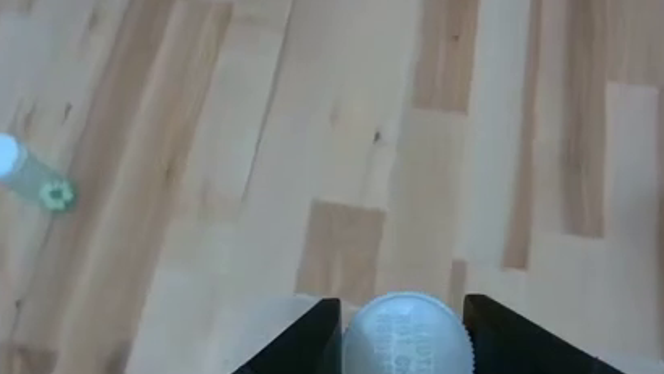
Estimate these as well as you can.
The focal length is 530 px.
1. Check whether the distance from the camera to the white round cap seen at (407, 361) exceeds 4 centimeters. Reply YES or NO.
YES.
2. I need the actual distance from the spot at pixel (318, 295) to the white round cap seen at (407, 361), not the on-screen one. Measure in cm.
Around 21.7 centimeters.
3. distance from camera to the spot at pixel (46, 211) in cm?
Around 34.6 centimeters.
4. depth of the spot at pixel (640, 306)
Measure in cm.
Around 28.7 centimeters.
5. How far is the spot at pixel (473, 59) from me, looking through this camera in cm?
Around 36.3 centimeters.
